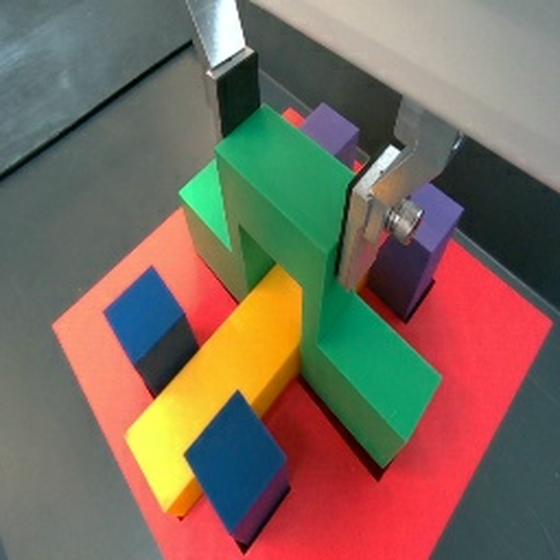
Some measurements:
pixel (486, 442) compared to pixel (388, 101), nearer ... pixel (486, 442)
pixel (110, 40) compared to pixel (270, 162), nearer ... pixel (270, 162)
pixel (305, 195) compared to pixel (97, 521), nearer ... pixel (305, 195)
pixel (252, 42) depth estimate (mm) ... 402
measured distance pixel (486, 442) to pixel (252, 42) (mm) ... 380
